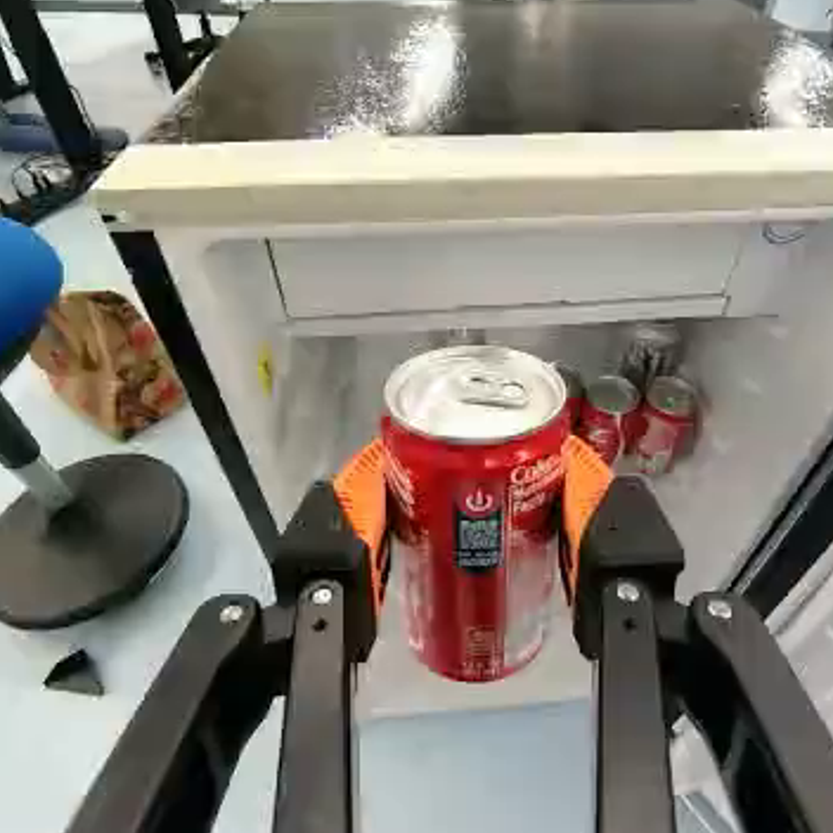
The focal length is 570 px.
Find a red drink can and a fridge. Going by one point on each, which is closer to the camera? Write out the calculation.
Red drink can: pixel (476, 590), depth ≈ 15.9 cm
Fridge: pixel (540, 183), depth ≈ 26.1 cm
Depths: 15.9 < 26.1
Closer to the camera: red drink can
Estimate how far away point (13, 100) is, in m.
2.635
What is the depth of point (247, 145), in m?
0.278
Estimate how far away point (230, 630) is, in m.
0.118
